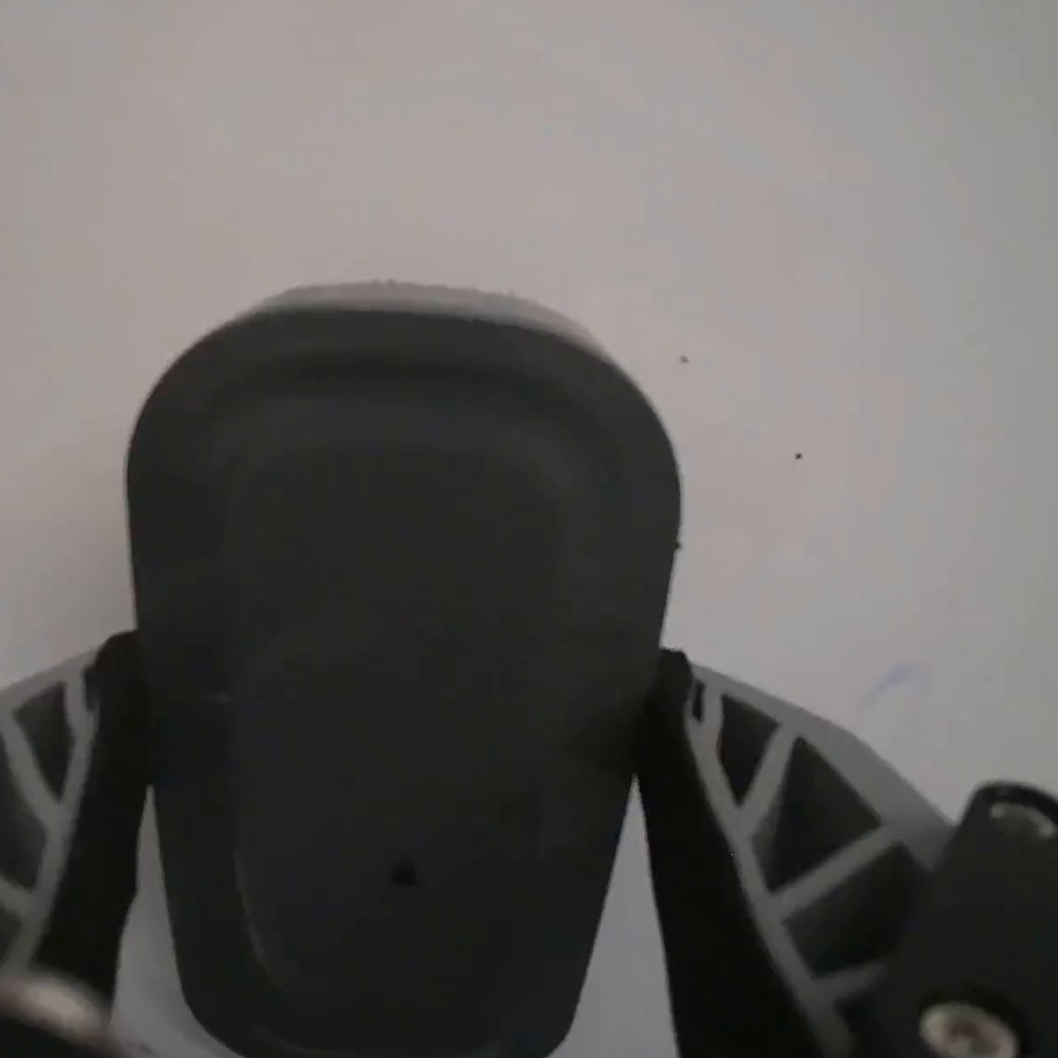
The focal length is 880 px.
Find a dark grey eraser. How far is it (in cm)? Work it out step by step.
Location: (402, 695)
Opposite edges: (143, 672), (644, 701)
Size in the image = √((644 - 143)² + (701 - 672)²) = 502 px
Actual size ≈ 5.8 cm
Depth = focal length · actual size / size in the image = 880 · 5.8 / 502 = 10.2 cm
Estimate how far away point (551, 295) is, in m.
0.12
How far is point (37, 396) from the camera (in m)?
0.14
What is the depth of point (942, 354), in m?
0.12
